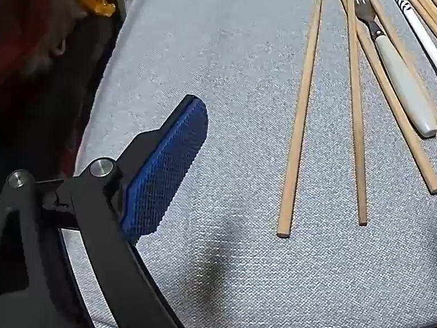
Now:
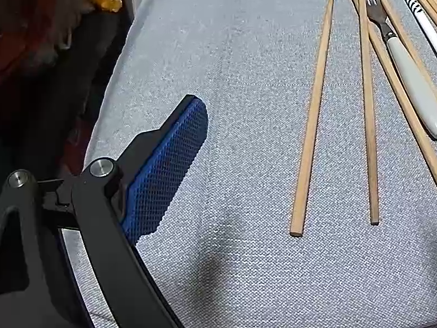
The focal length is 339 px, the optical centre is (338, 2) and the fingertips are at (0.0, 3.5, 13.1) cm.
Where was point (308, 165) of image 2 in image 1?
[295, 166]
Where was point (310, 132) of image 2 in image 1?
[297, 132]
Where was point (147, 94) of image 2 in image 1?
[135, 97]
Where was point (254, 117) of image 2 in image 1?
[241, 118]
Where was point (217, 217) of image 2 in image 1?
[204, 219]
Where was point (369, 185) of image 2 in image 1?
[357, 186]
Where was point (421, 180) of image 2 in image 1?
[410, 180]
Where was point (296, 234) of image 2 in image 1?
[283, 236]
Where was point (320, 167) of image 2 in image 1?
[308, 168]
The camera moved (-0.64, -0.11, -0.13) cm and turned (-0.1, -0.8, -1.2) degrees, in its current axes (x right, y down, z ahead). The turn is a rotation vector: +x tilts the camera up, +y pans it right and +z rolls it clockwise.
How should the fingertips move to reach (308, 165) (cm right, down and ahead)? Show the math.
Same point in image 1: (295, 166)
Lens distortion: large, but it mostly cancels out here
Corrected for the turn = (295, 166) rotated by (0.1, 0.8, 1.2) degrees = (296, 164)
Parallax in x = 296 - 308 = -12 px
Pixels from centre = 296 - 338 = -42 px
Depth = (focal length * move right - pixels from centre * move ahead) / parallax = (339 * (-0.64) - (-42) * (-0.13)) / (-12) = (-216.96 - 5.46) / (-12) = -222.42 / (-12) = 18.5 cm
Right of the camera ~ -1.8 cm
Down from the camera ~ 9.7 cm
Offset = (right, down, depth) - fingertips = (-1.8, 9.7, 18.5) - (0.0, 3.5, 13.1) = (-1.8, 6.2, 5.4) cm
Between the fingers? no
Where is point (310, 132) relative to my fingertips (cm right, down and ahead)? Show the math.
Same point in image 1: (297, 132)
Lens distortion: too large to triangulate
Depth by eye ~ 19.8 cm
Right of the camera ~ -1.7 cm
Down from the camera ~ 8.0 cm
Offset = (right, down, depth) - fingertips = (-1.7, 8.0, 19.8) - (0.0, 3.5, 13.1) = (-1.7, 4.5, 6.7) cm
Between the fingers? no
